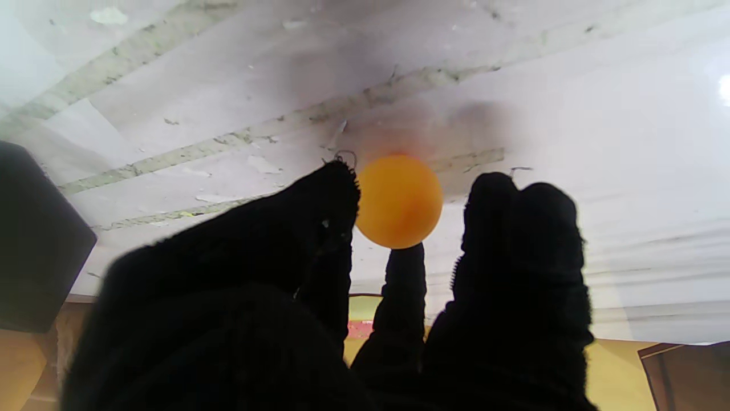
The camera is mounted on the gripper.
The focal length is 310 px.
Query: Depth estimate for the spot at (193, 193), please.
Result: Approximately 18.1cm.
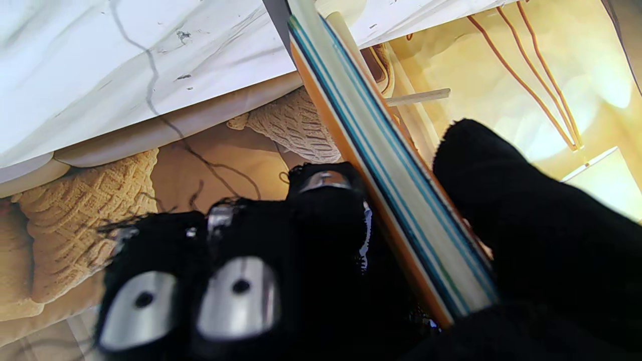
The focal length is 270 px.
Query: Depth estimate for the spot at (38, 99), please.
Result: Approximately 25.7cm.
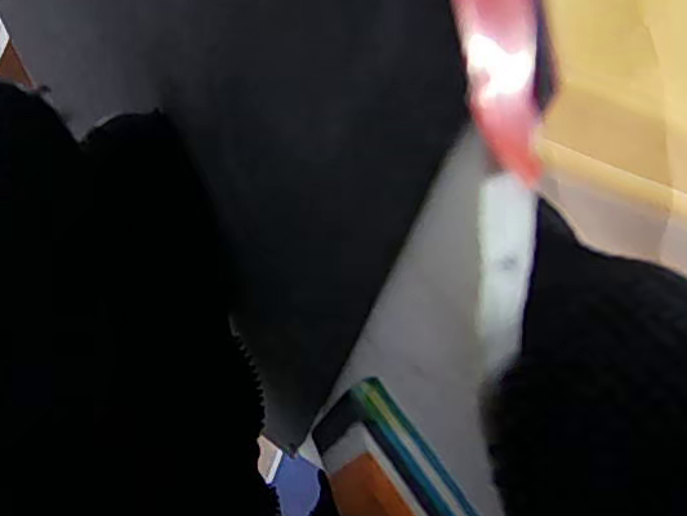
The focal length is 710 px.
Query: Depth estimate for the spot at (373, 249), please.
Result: Approximately 7.7cm.
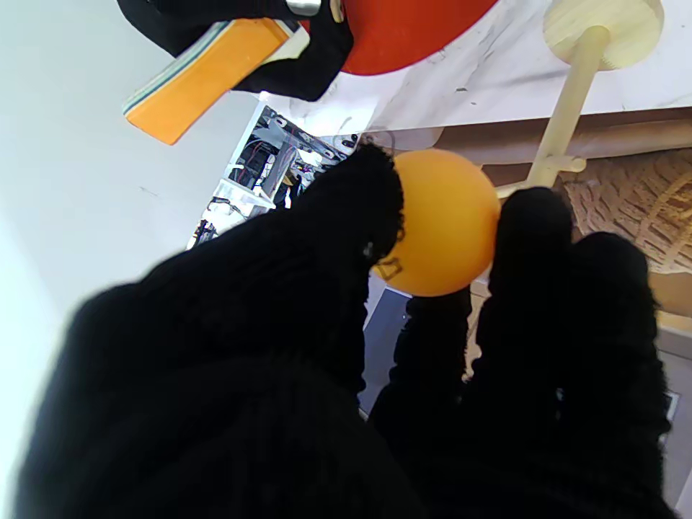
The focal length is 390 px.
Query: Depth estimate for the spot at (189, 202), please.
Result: Approximately 107.0cm.
